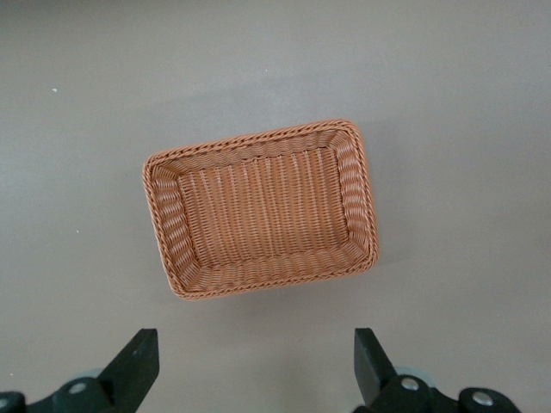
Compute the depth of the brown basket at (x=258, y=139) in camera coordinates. 20.0 inches
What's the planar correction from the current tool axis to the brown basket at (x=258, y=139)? left: 0.8 inches and up: 5.5 inches
